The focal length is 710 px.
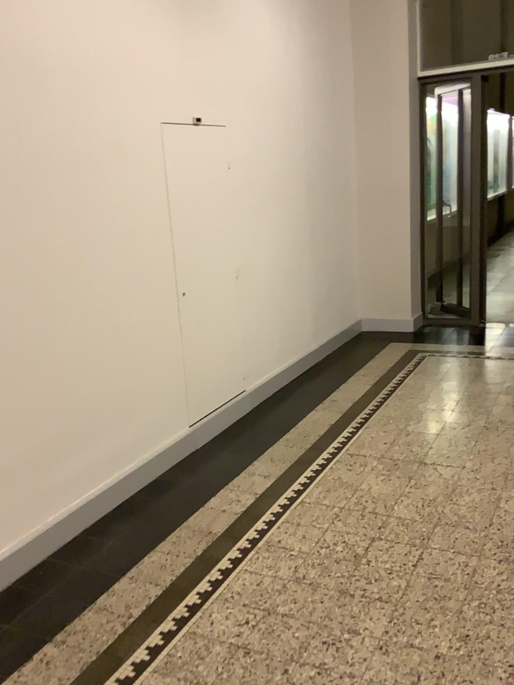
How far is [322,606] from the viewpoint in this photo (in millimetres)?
2451

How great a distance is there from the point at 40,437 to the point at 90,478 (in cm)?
43

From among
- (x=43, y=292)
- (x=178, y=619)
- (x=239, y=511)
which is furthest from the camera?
(x=239, y=511)

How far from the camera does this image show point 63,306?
9.77 ft

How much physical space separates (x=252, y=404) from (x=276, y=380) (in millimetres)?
407

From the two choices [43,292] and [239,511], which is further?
[239,511]

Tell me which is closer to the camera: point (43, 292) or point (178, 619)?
point (178, 619)

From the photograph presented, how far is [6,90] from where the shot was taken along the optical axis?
8.58 ft

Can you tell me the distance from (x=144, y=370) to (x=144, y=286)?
42 centimetres

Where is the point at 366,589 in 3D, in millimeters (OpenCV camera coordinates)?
(387, 870, 2534)

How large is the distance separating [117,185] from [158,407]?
114 cm

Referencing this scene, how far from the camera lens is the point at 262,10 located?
4.56 metres

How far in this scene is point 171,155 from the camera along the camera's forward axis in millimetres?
3664

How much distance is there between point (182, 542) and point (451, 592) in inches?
42.2

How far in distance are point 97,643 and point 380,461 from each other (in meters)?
1.78

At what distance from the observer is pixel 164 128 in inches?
141

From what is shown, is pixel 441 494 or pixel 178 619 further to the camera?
pixel 441 494

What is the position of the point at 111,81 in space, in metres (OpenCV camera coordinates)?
(-0.65, -1.17, 3.17)

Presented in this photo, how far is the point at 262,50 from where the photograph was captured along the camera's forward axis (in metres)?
4.56

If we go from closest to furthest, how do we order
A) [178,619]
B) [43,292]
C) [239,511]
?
[178,619] → [43,292] → [239,511]

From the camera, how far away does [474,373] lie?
488cm

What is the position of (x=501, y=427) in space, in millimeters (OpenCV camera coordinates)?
(1333, 465, 3948)

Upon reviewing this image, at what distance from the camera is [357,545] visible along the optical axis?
2.83 meters
